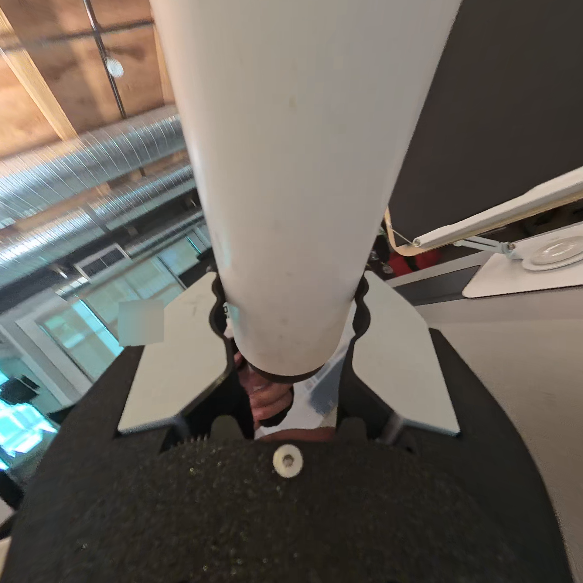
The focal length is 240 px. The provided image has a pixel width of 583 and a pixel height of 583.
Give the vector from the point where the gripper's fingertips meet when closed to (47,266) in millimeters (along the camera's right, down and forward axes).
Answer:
(-3748, -379, 3610)

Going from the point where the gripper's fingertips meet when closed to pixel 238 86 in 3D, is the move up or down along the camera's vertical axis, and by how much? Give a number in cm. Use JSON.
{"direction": "up", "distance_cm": 3.4}

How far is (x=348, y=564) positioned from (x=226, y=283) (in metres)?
0.09

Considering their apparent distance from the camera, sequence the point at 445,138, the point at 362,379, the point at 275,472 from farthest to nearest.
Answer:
the point at 445,138, the point at 362,379, the point at 275,472

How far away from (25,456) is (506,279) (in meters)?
5.85

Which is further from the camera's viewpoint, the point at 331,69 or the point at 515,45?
the point at 515,45

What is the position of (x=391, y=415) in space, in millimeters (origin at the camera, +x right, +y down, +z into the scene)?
(25, 32, 62)

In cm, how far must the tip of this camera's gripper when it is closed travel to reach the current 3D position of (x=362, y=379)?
8.4

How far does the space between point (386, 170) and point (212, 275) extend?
3.34 inches

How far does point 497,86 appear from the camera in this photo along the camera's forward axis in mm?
278

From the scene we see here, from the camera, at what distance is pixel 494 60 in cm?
28.1

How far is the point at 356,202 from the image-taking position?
0.07 metres

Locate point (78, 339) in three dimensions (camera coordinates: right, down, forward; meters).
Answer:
(-3.863, 0.862, 4.436)

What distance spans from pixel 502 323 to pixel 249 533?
0.39m

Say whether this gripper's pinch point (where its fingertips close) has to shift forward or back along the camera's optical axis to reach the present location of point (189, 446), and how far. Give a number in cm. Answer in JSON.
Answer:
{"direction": "back", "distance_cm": 9.2}

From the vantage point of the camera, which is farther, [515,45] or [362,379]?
[515,45]

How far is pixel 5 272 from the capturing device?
264.5 centimetres

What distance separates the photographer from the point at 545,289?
1.047 ft

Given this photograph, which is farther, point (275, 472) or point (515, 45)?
point (515, 45)

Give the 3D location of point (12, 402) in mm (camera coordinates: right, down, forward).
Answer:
(-3100, 1231, 2721)

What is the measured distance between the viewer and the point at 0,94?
201.5cm

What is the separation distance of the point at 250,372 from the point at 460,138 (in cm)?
39.0

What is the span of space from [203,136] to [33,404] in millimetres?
5814

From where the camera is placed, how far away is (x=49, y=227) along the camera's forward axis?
2.71 m

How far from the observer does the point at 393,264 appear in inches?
107.78

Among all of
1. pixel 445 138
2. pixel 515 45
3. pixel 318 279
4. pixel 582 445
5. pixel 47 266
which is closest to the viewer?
pixel 318 279

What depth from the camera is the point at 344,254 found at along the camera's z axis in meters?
0.09
